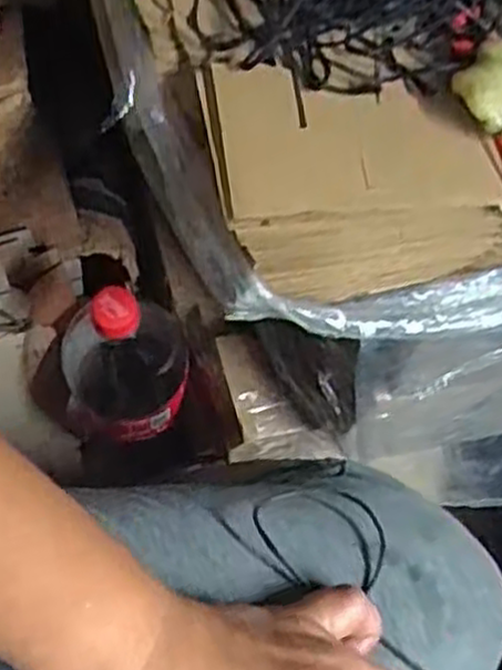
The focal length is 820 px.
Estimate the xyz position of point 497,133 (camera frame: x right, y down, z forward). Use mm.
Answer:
(107, -87, 389)

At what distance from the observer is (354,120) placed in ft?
1.297

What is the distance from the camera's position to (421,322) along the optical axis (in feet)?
1.328

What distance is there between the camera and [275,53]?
402 mm

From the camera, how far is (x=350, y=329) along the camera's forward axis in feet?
1.293

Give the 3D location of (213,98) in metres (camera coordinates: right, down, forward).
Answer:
(-0.019, -0.109, 0.399)

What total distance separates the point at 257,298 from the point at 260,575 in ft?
0.429

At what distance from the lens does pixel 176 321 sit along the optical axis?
0.637 m

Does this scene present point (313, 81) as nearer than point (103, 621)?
No

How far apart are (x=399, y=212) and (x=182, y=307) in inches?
10.84

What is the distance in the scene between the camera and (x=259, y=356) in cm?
62.7

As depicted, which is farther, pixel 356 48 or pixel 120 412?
pixel 120 412

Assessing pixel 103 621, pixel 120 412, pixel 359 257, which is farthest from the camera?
pixel 120 412

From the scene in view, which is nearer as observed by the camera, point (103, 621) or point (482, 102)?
point (103, 621)

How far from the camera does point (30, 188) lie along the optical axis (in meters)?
0.566

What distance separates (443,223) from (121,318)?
0.211m

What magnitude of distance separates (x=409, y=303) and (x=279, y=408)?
0.689 ft

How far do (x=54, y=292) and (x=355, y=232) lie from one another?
1.006ft

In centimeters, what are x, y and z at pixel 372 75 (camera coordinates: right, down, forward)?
(5.5, -11.8, 40.4)

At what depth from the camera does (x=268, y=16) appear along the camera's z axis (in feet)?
1.324

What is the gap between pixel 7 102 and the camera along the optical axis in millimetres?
486

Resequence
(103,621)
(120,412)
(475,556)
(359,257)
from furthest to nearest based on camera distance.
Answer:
(120,412) > (359,257) > (475,556) > (103,621)

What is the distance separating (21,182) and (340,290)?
0.264 meters
